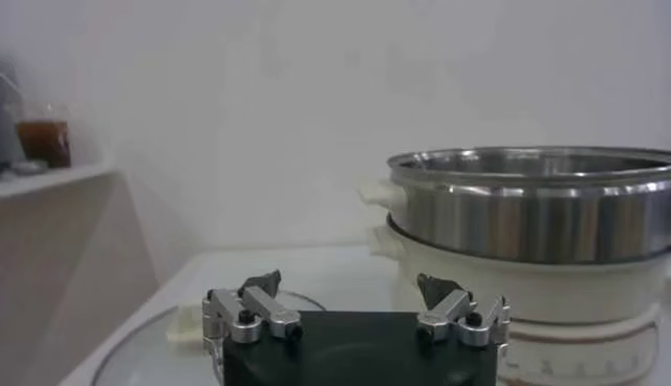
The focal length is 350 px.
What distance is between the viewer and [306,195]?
2.486 feet

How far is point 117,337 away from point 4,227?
0.515 meters

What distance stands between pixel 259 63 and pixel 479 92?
448mm

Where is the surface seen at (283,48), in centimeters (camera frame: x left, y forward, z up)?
(10.7, 68.5, 28.9)

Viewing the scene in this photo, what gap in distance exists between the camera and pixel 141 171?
29.33 inches

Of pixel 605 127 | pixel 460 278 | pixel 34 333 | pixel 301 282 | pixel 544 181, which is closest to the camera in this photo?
pixel 544 181

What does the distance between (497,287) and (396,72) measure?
19.98 inches

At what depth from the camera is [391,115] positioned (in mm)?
712

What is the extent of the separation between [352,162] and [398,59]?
0.225 m

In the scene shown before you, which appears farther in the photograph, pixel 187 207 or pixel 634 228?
pixel 187 207

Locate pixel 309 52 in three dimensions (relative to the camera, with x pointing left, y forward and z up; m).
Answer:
(0.054, 0.686, 0.281)

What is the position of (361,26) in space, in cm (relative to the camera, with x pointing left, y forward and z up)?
(-4.7, 67.3, 32.7)

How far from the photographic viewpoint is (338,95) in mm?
705

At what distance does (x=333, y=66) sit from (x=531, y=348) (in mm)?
581

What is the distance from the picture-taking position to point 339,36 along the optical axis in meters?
0.678

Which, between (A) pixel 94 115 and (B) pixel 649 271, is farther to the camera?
(A) pixel 94 115

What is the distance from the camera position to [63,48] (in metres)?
0.686

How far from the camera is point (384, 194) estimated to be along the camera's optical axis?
0.362m

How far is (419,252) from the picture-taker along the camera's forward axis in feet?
1.150

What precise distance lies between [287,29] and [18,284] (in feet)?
2.784

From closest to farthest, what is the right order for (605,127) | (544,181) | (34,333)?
1. (544,181)
2. (605,127)
3. (34,333)

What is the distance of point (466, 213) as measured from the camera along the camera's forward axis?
30.2 cm
